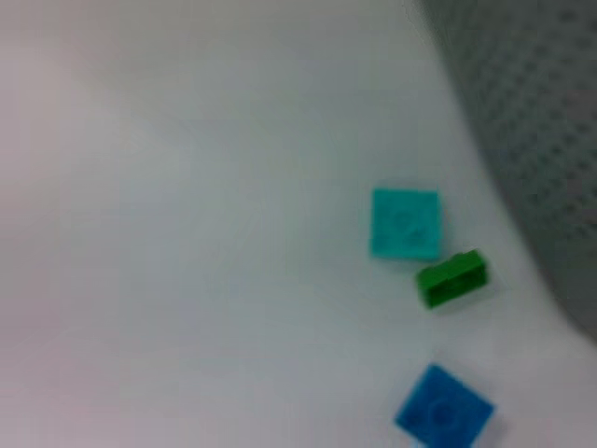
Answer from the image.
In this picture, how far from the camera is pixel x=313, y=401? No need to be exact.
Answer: Roughly 25 centimeters
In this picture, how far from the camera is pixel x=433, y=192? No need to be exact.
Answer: Roughly 27 centimeters
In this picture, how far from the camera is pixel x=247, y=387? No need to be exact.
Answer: Roughly 26 centimeters
